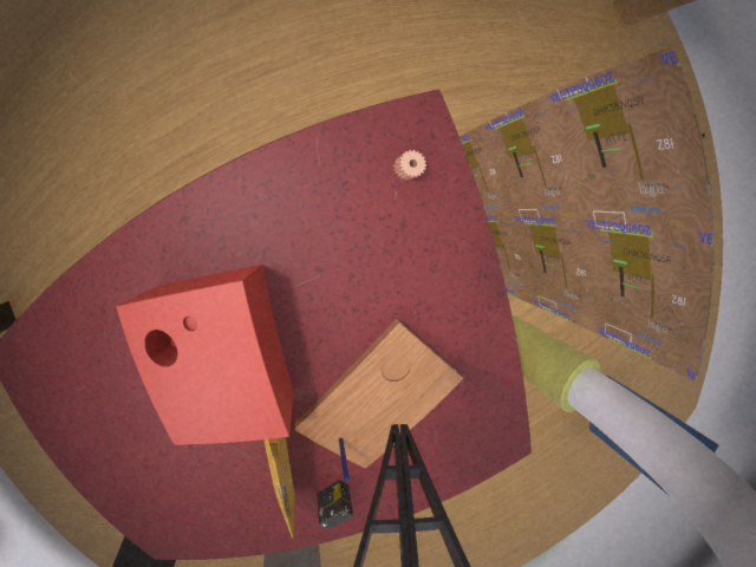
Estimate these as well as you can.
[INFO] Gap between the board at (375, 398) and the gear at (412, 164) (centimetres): 13.4 centimeters
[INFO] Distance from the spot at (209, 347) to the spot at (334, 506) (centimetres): 25.1 centimeters
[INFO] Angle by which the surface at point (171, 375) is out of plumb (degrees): 90°
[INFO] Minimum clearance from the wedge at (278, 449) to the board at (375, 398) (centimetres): 1.2 centimeters
